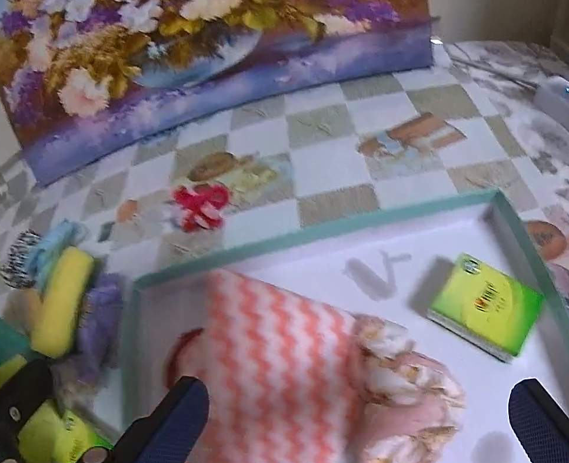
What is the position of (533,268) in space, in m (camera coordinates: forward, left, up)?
(0.198, -0.165, -0.021)

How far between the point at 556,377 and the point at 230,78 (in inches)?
17.21

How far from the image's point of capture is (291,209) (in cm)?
30.6

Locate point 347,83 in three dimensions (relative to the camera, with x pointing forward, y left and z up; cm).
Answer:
(40.2, -6.8, 17.8)

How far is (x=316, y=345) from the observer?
197 millimetres

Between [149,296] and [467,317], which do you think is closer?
[467,317]

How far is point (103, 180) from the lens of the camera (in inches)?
16.80

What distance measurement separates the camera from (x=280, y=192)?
0.320 m

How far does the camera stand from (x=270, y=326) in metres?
0.195

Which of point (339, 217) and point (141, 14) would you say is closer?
point (339, 217)

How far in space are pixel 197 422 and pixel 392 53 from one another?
42.4 cm

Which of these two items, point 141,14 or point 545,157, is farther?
point 141,14

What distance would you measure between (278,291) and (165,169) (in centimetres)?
24.9

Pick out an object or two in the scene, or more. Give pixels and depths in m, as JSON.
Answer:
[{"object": "pink floral cloth", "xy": [408, 406], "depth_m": 0.160}, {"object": "zigzag towel", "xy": [278, 364], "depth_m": 0.188}]

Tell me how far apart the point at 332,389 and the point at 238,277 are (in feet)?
0.274

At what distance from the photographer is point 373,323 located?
206 millimetres

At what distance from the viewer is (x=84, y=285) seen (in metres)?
0.289

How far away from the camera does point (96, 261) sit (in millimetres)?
343
